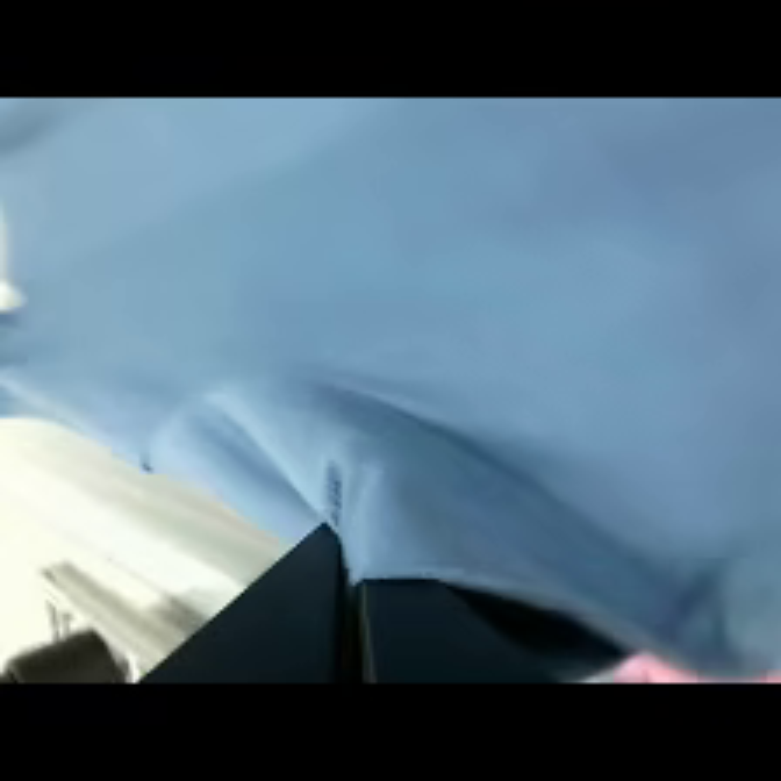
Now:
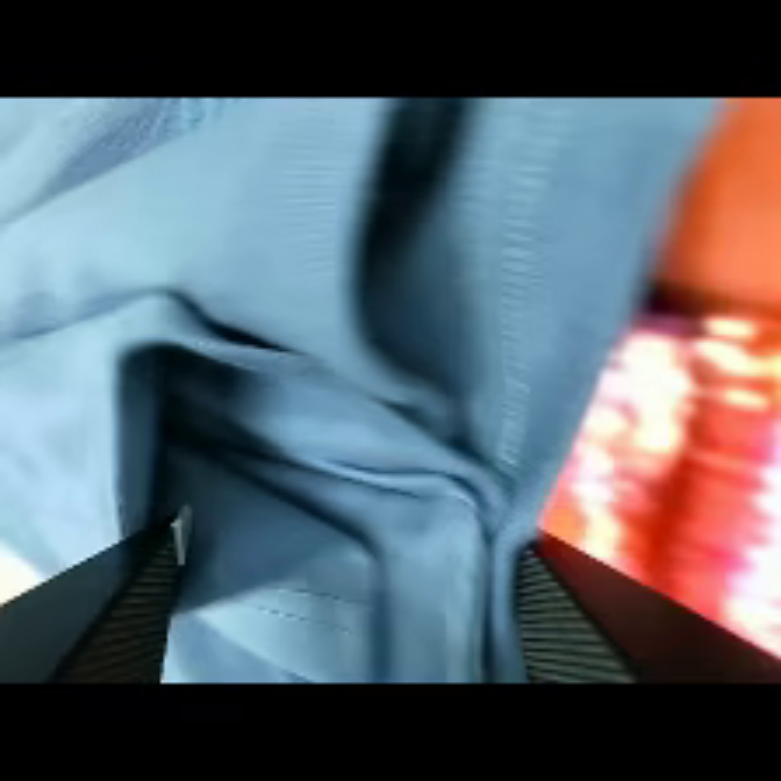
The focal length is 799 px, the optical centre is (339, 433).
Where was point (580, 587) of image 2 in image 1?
on the gripper
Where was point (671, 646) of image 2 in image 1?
on the gripper
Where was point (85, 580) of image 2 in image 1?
on the gripper
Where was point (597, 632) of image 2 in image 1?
on the gripper
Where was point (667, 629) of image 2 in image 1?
on the gripper
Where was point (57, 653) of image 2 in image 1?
on the gripper
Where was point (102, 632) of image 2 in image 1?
on the gripper
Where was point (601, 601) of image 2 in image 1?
on the gripper
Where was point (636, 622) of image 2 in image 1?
on the gripper
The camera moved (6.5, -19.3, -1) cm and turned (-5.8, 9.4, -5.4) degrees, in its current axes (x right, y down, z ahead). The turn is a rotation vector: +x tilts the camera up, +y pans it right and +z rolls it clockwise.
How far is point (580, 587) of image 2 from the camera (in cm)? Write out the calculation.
Same point in image 1: it moves with the camera, so can't triangulate
Depth ≈ 15.7 cm
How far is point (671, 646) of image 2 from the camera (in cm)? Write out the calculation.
Same point in image 1: it moves with the camera, so can't triangulate
Depth ≈ 13.4 cm
